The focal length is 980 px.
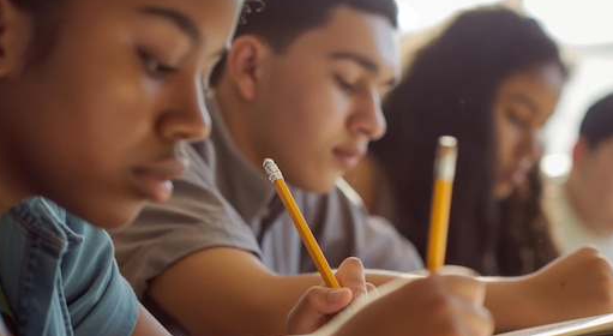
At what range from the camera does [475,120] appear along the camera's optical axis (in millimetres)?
1038

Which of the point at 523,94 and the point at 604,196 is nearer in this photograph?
the point at 523,94

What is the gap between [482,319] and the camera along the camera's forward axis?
1.12 ft

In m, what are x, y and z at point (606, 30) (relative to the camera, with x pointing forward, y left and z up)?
(1.58, -0.48, 0.22)

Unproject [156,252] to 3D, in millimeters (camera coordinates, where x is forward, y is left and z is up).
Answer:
(623, 96, -54)

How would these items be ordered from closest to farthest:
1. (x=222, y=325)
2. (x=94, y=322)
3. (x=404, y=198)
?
(x=94, y=322)
(x=222, y=325)
(x=404, y=198)

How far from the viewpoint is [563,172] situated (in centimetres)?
154

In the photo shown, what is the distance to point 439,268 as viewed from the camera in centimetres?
37

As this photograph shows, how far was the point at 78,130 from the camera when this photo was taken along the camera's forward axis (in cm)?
36

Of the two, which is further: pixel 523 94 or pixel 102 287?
pixel 523 94

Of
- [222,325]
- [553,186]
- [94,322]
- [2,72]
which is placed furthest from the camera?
[553,186]

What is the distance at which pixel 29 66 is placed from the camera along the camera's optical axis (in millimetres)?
360

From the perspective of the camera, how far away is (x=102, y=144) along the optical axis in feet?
1.18

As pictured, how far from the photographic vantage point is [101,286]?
50 centimetres

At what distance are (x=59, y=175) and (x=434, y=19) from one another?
2.50ft

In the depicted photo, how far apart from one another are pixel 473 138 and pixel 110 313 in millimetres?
613

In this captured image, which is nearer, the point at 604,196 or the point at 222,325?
the point at 222,325

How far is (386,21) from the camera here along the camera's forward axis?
73 cm

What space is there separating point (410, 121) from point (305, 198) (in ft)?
1.02

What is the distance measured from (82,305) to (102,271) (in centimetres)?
2

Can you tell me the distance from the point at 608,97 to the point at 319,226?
2.72 ft

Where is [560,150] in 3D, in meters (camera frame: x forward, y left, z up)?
(1.52, -0.39, 0.03)

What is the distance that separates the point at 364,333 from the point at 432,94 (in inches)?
29.8
